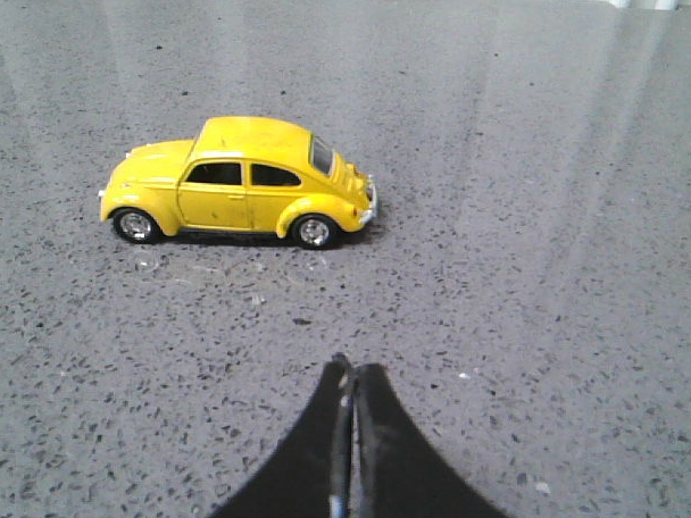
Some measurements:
**Find the yellow beetle. Give the pixel, then the depth in centimetres.**
(240,180), 21.0 centimeters

